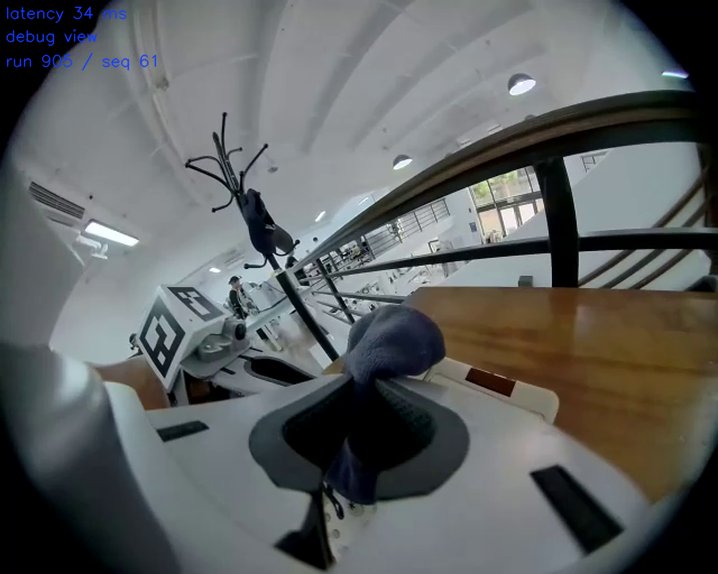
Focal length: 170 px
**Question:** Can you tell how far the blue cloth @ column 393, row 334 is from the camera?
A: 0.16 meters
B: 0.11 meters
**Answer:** B

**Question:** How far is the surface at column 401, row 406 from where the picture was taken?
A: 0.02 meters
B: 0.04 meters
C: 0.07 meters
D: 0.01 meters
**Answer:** C

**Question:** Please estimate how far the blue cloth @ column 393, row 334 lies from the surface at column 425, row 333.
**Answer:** 0.02 meters.

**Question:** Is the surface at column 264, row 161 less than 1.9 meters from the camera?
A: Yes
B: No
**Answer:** B

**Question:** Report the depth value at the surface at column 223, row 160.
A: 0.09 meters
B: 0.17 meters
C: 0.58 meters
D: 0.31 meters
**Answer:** C

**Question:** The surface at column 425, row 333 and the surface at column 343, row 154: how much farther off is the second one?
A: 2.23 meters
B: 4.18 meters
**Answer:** B

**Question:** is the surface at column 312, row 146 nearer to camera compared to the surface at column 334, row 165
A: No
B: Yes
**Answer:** B

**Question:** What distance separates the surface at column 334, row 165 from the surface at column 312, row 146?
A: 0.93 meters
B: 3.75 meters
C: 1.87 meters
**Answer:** A

